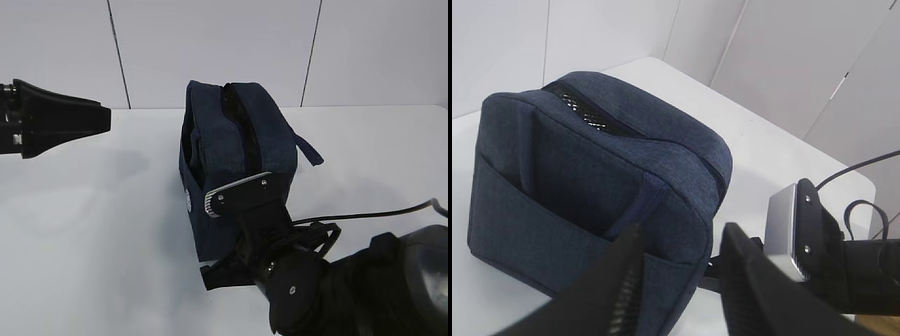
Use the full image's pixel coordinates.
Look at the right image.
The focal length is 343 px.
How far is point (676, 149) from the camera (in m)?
0.266
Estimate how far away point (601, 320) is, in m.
0.065
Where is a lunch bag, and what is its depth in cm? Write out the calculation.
Location: (579, 182)
Edges: (476, 139), (712, 245)
Size in the image = √((712 − 476)² + (245 − 139)²) = 259 px
Real size ≈ 22.1 cm
Distance from the camera = focal length × real size / size in the image = 343 × 22.1 / 259 = 29.3 cm
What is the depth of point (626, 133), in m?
0.329
